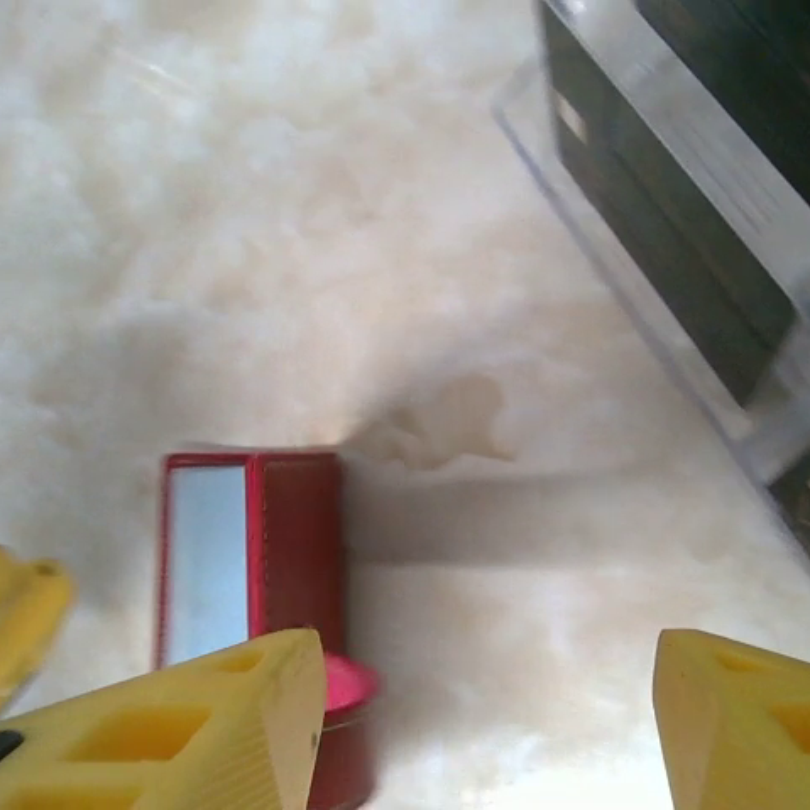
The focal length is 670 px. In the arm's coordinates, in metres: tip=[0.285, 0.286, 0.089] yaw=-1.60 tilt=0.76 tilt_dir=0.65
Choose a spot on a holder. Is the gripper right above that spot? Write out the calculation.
Holder: pixel (249, 540)
Spot straight below the gripper: (658, 587)
Offset right in the picture ≈ -0.097 m
Offset up in the picture ≈ 0.011 m
Picture right, in the arm's axes = (cos(yaw), sin(yaw)) = (cos(-1.60), sin(-1.60)) = (-0.029, -1.000)
Picture up, in the arm's axes = (-sin(yaw), cos(yaw)) = (1.000, -0.029)
Move = offset right × picture right + offset up × picture up = -0.097 × (-0.029, -1.000) + 0.011 × (1.000, -0.029) = (0.014, 0.097) m
Target = tip + move = (0.285, 0.286) + (0.014, 0.097) = (0.299, 0.383) m
Distance to move = √(0.014² + 0.097²) = 0.098 m
Lined up (within 0.02 m)? 0.098 ≥ 0.02, so no
